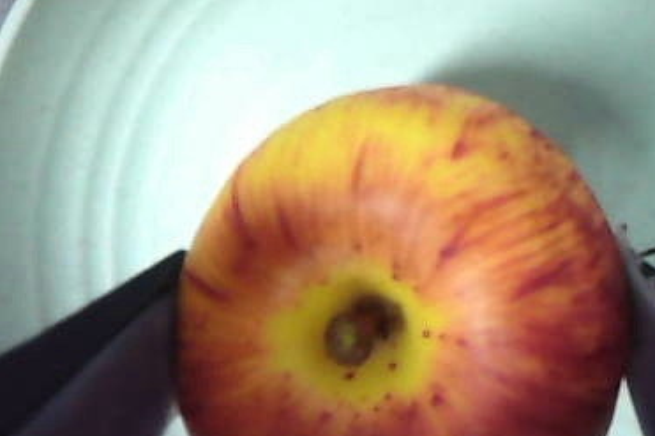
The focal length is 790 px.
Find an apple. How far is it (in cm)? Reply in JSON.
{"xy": [403, 295], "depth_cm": 10.5}
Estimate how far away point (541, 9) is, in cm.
16.2
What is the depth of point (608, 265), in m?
0.110
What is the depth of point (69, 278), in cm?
17.0
